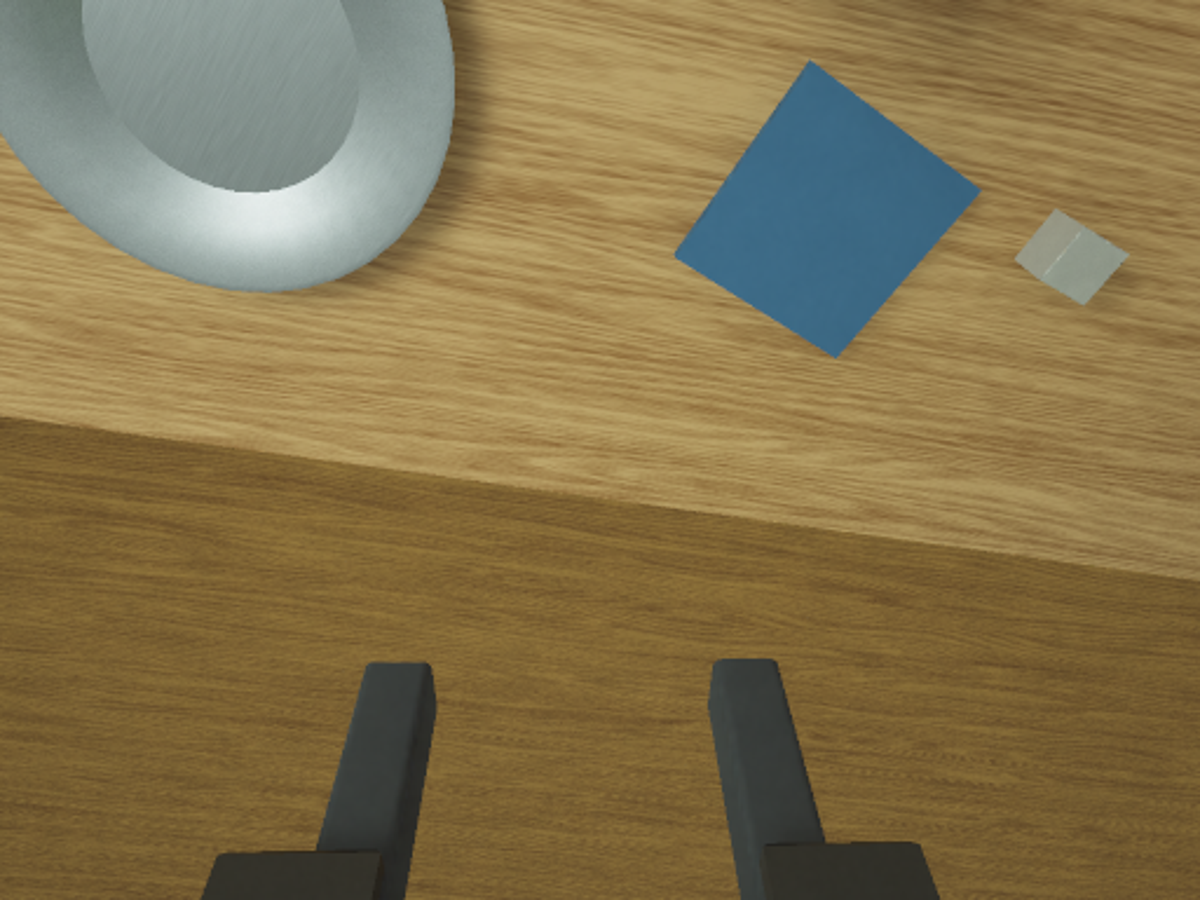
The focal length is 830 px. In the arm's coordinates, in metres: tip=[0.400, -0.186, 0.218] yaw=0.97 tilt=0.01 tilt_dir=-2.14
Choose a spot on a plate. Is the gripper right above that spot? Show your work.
Plate: at (233, 127)
Spot straight below the gripper: (580, 201)
Gap right in the picture ≈ -0.156 m
Gap up in the picture ≈ 0.034 m
Picture right, in the arm's axes = (cos(yaw), sin(yaw)) = (cos(0.97), sin(0.97)) = (0.565, 0.825)
Picture up, in the arm's axes = (-sin(yaw), cos(yaw)) = (-0.825, 0.565)
Move = gap right · picture right + gap up · picture up = -0.156 · (0.565, 0.825) + 0.034 · (-0.825, 0.565) = (-0.116, -0.109) m
New position = tip + move = (0.400, -0.186) + (-0.116, -0.109) = (0.284, -0.295) m
Distance to move = √((-0.116)² + (-0.109)²) = 0.159 m
Lined up (within 0.02 m)? 0.159 ≥ 0.02, so no
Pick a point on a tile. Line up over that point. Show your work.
Tile: at (826, 214)
Spot straight below the gripper: (580, 201)
Gap right in the picture ≈ 0.118 m
Gap up in the picture ≈ -0.003 m
Picture right, in the arm's axes = (cos(yaw), sin(yaw)) = (cos(0.97), sin(0.97)) = (0.565, 0.825)
Picture up, in the arm's axes = (-sin(yaw), cos(yaw)) = (-0.825, 0.565)
Move = gap right · picture right + gap up · picture up = 0.118 · (0.565, 0.825) + (-0.003) · (-0.825, 0.565) = (0.069, 0.096) m
New position = tip + move = (0.400, -0.186) + (0.069, 0.096) = (0.469, -0.090) m
Distance to move = √(0.069² + 0.096²) = 0.118 m
Lined up to begin with (within 0.02 m)? 0.118 ≥ 0.02, so no
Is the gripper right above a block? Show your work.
Block: at (1069, 256)
Spot straight below the gripper: (580, 201)
Gap right in the picture ≈ 0.230 m
Gap up in the picture ≈ -0.015 m
Picture right, in the arm's axes = (cos(yaw), sin(yaw)) = (cos(0.97), sin(0.97)) = (0.565, 0.825)
Picture up, in the arm's axes = (-sin(yaw), cos(yaw)) = (-0.825, 0.565)
Move = gap right · picture right + gap up · picture up = 0.230 · (0.565, 0.825) + (-0.015) · (-0.825, 0.565) = (0.142, 0.181) m
New position = tip + move = (0.400, -0.186) + (0.142, 0.181) = (0.542, -0.005) m
Distance to move = √(0.142² + 0.181²) = 0.230 m
Lined up (within 0.02 m)? 0.230 ≥ 0.02, so no
